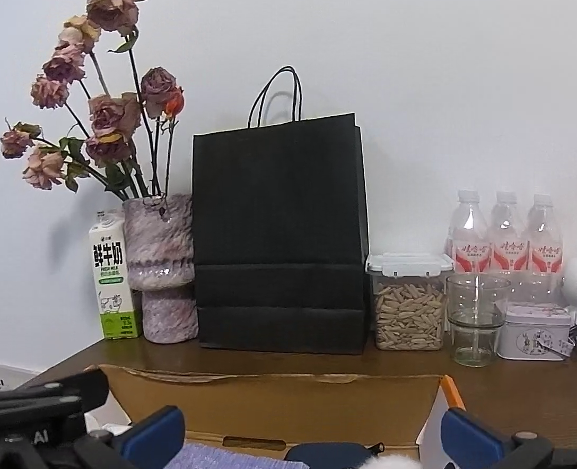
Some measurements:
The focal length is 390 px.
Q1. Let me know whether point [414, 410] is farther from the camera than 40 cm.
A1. No

